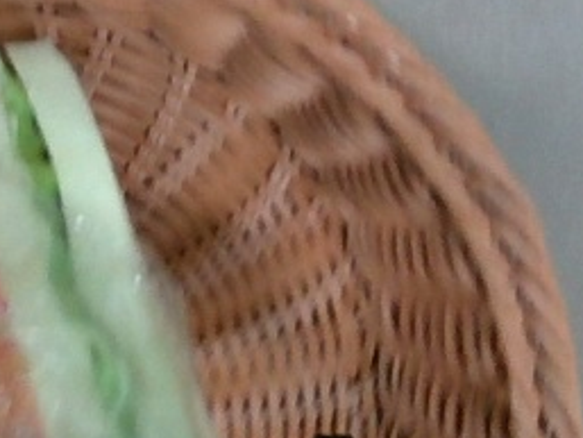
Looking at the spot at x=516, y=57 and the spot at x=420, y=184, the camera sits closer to the spot at x=420, y=184.
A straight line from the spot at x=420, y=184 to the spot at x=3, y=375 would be 4 inches long.
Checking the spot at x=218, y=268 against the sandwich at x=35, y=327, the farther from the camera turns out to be the spot at x=218, y=268.
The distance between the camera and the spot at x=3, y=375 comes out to 6 inches.
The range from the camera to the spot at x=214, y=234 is 9 inches.
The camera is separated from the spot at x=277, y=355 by 9 inches.
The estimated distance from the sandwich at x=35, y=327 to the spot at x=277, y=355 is 3 inches.
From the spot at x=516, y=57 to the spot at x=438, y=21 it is 1 inch.
